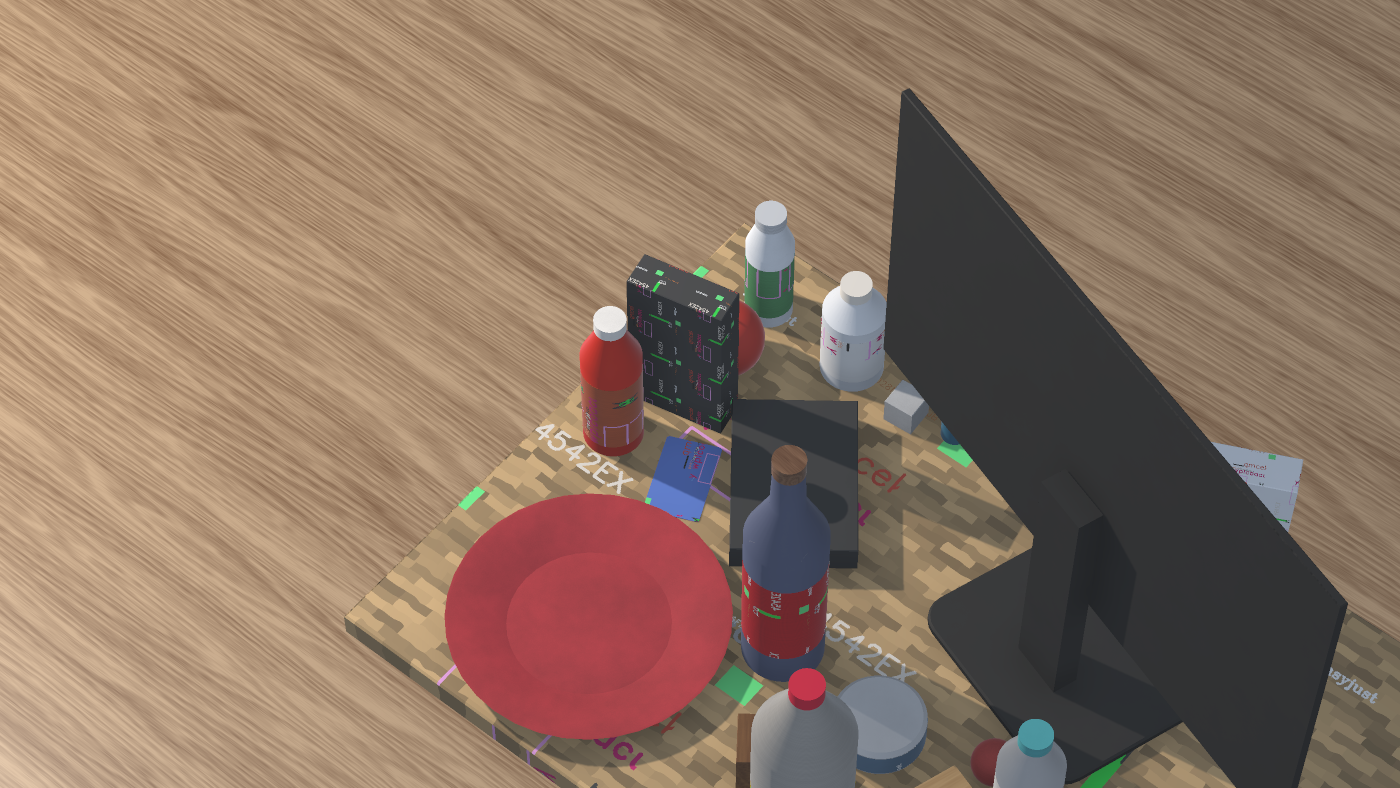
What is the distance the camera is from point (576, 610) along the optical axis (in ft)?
10.954

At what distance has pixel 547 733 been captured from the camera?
324.8 cm

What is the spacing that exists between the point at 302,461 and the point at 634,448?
0.914 metres

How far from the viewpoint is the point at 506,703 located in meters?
3.269

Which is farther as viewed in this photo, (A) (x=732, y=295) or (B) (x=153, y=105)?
(B) (x=153, y=105)

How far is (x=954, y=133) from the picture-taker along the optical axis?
4.546 meters

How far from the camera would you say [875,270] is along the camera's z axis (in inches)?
174.19

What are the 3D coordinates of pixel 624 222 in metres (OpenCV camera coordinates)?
(-0.092, -0.209, 4.466)

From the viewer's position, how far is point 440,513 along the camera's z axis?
13.857ft

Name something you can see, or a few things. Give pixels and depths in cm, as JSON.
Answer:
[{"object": "bottle", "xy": [804, 737], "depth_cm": 295.9}]

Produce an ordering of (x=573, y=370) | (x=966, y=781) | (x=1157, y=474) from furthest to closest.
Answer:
(x=573, y=370)
(x=966, y=781)
(x=1157, y=474)

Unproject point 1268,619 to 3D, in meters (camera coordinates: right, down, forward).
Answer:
(0.446, 0.177, 2.878)

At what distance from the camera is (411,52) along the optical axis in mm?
4622

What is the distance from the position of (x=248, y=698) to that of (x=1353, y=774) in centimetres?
136.6

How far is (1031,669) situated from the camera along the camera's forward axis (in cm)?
329.6

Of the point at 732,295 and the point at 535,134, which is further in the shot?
the point at 535,134

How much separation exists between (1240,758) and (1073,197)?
5.049 feet

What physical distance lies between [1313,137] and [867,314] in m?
1.311
